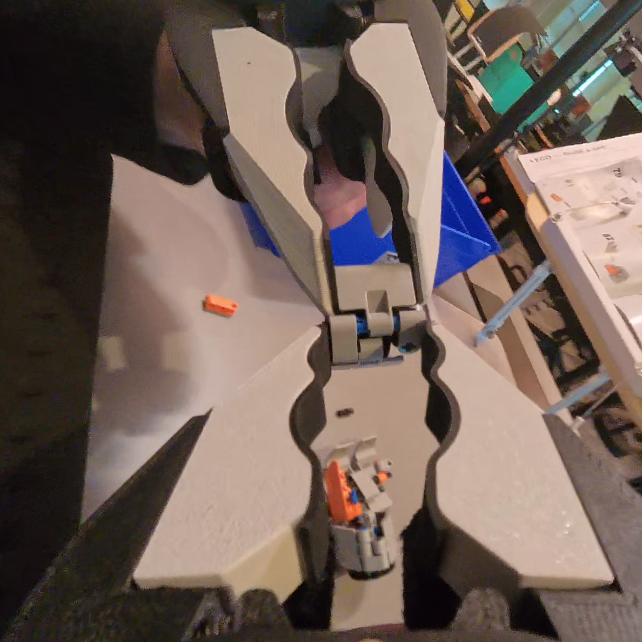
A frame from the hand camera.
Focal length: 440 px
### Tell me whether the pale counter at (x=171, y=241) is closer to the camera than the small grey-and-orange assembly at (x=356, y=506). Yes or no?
No.

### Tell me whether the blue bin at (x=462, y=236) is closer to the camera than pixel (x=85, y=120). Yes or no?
No.

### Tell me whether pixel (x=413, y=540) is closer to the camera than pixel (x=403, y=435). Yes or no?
Yes.

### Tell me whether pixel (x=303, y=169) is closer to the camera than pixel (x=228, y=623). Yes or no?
No.

